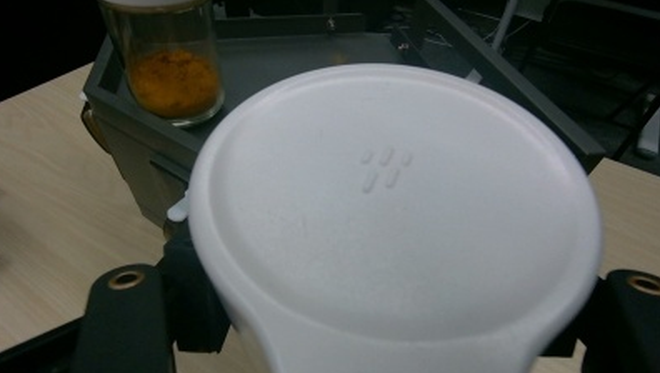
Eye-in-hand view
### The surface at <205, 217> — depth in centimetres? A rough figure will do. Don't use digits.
seven centimetres

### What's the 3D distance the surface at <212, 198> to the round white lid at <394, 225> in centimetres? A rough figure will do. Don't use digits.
four centimetres

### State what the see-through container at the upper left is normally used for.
Storing food or spices

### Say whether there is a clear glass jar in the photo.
Yes, there is.

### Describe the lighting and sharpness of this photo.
The photo is dimly lit and slightly soft, with a dark background.

